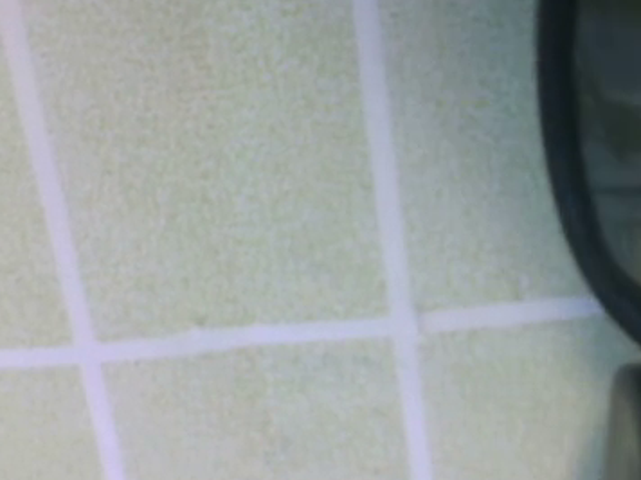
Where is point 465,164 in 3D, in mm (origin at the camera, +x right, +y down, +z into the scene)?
(18, -9, 132)

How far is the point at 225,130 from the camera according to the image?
0.436ft

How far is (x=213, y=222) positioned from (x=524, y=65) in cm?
4.3

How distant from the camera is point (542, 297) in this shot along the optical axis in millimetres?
136

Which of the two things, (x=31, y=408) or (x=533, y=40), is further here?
(x=31, y=408)

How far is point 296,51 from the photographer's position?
0.13 meters

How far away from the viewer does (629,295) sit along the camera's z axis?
0.14 meters

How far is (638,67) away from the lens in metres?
0.13

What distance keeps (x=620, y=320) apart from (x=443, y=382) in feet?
0.08

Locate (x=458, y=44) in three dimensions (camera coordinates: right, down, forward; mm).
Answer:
(16, -23, 127)

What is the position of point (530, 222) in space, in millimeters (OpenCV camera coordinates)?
(26, -2, 133)

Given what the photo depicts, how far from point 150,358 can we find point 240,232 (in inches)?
0.84

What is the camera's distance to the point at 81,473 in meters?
0.15

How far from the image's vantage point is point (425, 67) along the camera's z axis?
0.13 meters

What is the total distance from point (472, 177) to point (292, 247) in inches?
0.95

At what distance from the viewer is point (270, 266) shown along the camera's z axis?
0.14m

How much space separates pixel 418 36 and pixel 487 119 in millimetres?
13

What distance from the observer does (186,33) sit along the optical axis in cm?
13.0

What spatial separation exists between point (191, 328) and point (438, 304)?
0.03m
